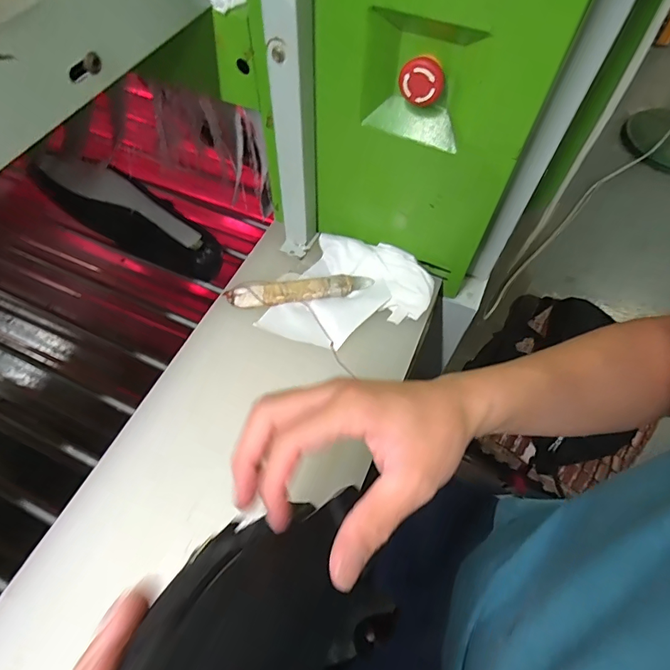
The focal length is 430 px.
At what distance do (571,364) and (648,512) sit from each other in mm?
117

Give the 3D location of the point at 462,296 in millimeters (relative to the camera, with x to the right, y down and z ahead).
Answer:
(166, -50, 565)

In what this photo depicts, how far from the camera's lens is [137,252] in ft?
1.965

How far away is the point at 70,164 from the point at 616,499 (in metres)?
0.694

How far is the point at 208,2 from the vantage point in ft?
1.225

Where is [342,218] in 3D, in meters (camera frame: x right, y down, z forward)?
(0.009, -0.140, 0.517)

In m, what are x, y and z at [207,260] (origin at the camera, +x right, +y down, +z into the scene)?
(-0.174, -0.102, 0.589)

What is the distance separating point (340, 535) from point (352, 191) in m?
0.367

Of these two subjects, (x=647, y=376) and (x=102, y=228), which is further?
(x=102, y=228)

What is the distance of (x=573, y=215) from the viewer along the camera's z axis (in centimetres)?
187.1

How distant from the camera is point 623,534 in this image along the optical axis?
253mm

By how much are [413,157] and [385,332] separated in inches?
7.22

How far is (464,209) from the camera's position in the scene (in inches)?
17.52

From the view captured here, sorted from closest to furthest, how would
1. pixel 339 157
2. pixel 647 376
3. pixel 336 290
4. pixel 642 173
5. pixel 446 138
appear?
pixel 647 376 → pixel 446 138 → pixel 339 157 → pixel 336 290 → pixel 642 173

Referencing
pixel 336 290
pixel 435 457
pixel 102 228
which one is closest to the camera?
pixel 435 457

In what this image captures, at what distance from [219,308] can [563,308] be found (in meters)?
0.571

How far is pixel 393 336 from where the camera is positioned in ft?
1.596

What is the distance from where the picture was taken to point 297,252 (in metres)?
0.554

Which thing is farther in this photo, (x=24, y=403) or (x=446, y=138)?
(x=24, y=403)

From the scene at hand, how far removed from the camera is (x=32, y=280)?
2.833ft

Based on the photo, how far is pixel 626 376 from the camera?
0.335m

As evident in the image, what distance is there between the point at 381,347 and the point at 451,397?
200mm

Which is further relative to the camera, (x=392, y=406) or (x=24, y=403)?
(x=24, y=403)
